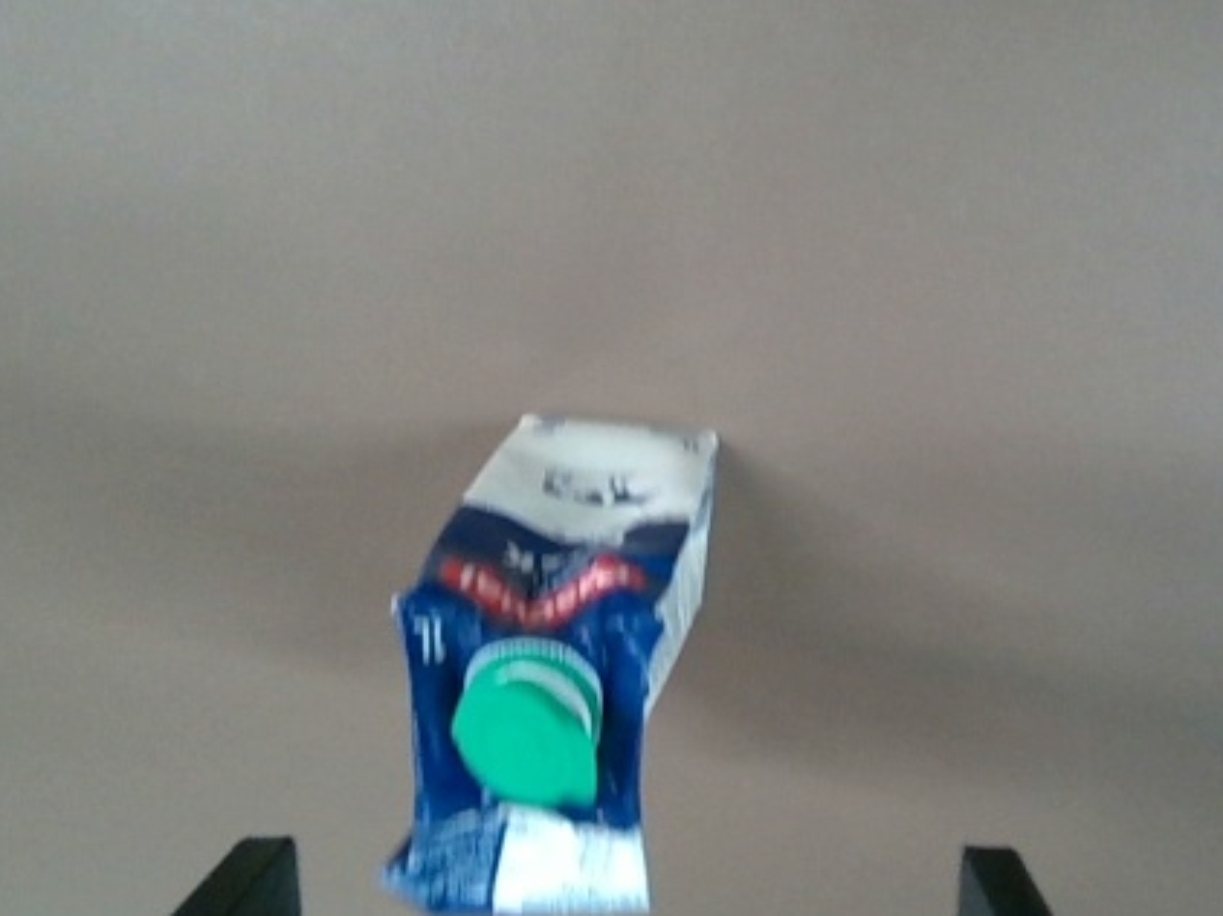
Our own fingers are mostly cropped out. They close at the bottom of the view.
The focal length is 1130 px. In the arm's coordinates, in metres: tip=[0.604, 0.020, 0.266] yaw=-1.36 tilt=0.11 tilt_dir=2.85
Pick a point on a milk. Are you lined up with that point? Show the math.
Milk: at (552, 668)
Where the gripper would land: (702, 546)
Gap right in the image: about -0.029 m
Gap up in the image: about -0.003 m
Image right, in the arm's axes = (cos(yaw), sin(yaw)) = (cos(-1.36), sin(-1.36)) = (0.209, -0.978)
Image up, in the arm's axes = (-sin(yaw), cos(yaw)) = (0.978, 0.209)
Move = gap right * image right + gap up * image up = -0.029 * (0.209, -0.978) + (-0.003) * (0.978, 0.209) = (-0.009, 0.028) m
Target = tip + move = (0.604, 0.020) + (-0.009, 0.028) = (0.595, 0.048) m
Length of the move = sqrt((-0.009)^2 + 0.028^2) = 0.029 m
Lined up (within 0.02 m)? 0.029 >= 0.02, so no
